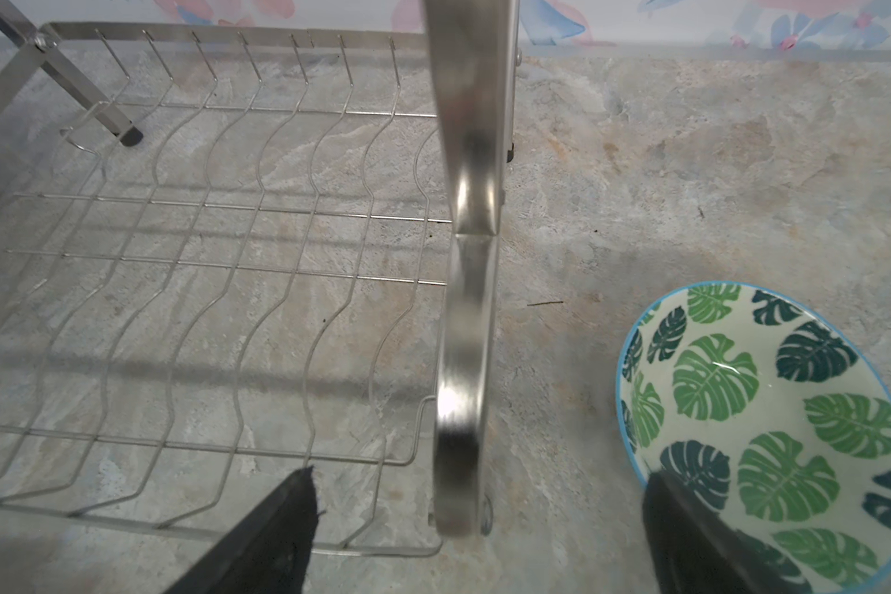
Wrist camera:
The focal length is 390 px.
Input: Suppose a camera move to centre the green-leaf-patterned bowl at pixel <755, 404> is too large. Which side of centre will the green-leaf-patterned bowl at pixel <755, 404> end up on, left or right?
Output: left
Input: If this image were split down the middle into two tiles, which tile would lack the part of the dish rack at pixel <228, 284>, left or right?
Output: right
